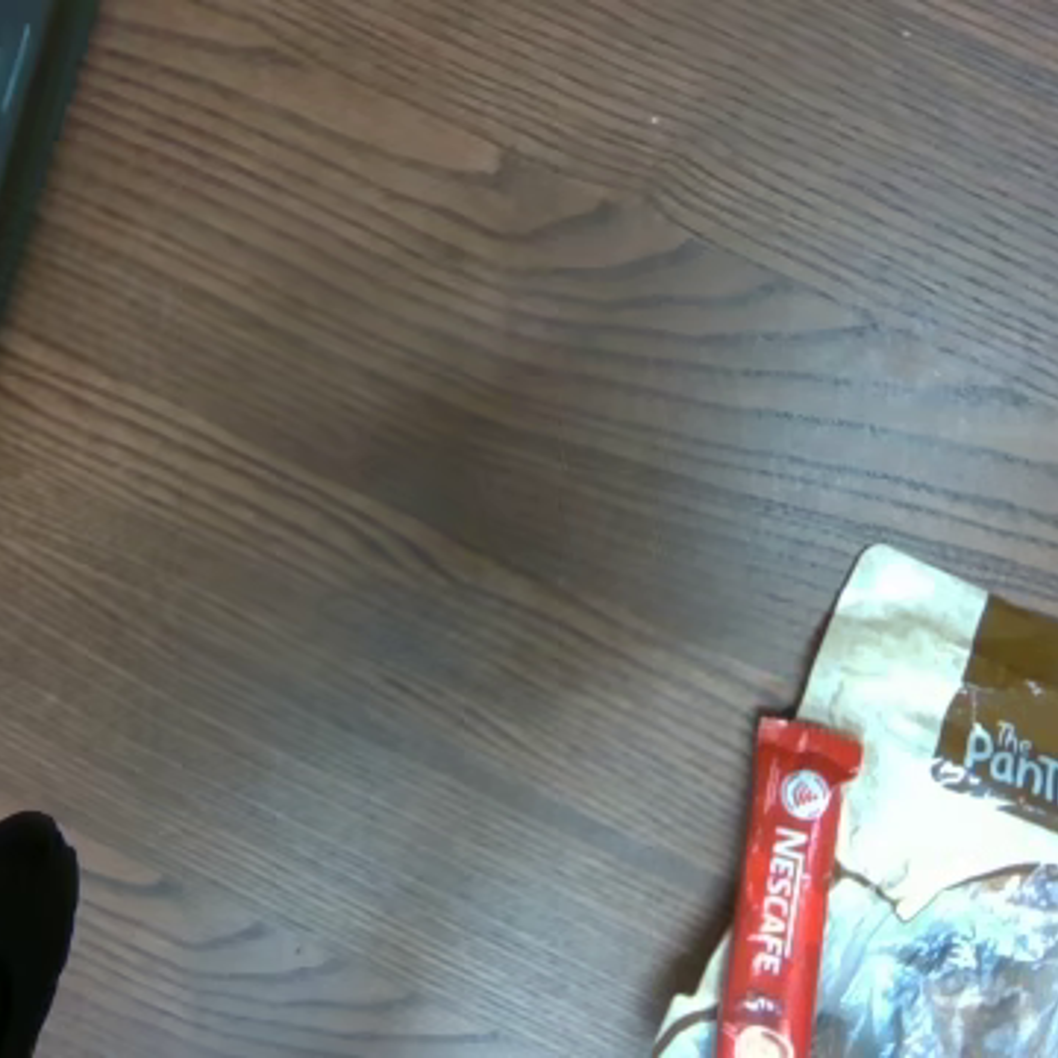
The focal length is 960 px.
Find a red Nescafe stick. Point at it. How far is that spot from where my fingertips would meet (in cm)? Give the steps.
Where the fingertips would meet: at (553, 868), depth ≈ 9.5 cm
Red Nescafe stick: at (809, 753), depth ≈ 30.8 cm
Forward = object depth − fingertip depth = 30.8 − 9.5 = 21.3 cm
Right of the fingertips ≈ 8.0 cm
Down from the fingertips ≈ 3.8 cm
Total distance = √(forward² + right² + down²) = √(21.3² + 8.0² + 3.8²) = 23.1 cm
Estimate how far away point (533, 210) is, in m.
0.309
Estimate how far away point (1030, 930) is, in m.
0.308
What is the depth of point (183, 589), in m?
0.334
